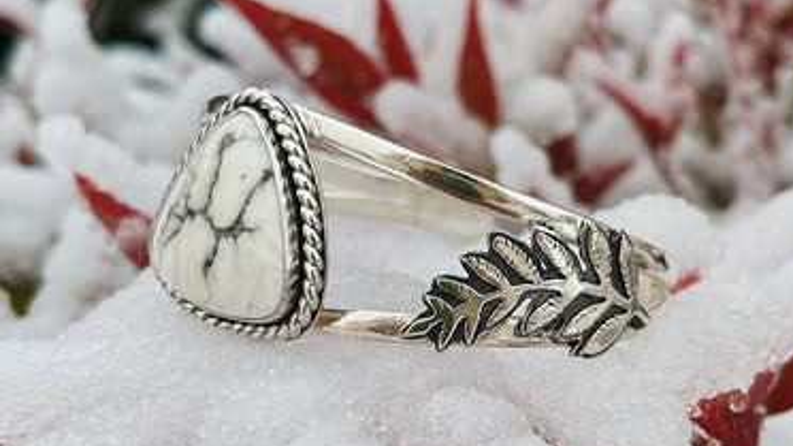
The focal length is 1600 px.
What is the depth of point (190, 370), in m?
0.171
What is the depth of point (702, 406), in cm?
16.3
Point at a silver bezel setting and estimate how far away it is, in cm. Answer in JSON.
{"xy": [297, 216], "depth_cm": 18.7}
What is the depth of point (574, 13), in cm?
23.4
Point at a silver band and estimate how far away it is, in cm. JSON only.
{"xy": [280, 240], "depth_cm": 18.8}
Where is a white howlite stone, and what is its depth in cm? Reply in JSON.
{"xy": [227, 225], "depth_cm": 19.1}
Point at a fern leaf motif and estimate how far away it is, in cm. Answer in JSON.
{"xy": [540, 291], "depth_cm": 19.1}
